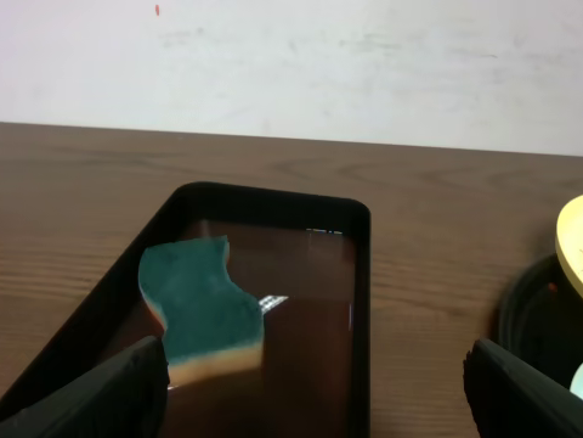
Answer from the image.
How far does the camera sit from the spot at pixel [10, 349]?
A) 28.0 centimeters
B) 59.0 centimeters
=> A
Is the spot at pixel [570, 293] more than 70 centimeters from where the picture was taken?
A) No
B) Yes
=> A
Estimate how far from the lens the spot at pixel [89, 229] is.
A) 19.0 centimeters
B) 9.0 centimeters
C) 40.0 centimeters
=> C
Camera distance of the spot at pixel [271, 329]?
A) 29.7 centimeters
B) 12.2 centimeters
C) 7.8 centimeters
D) 19.0 centimeters
=> A
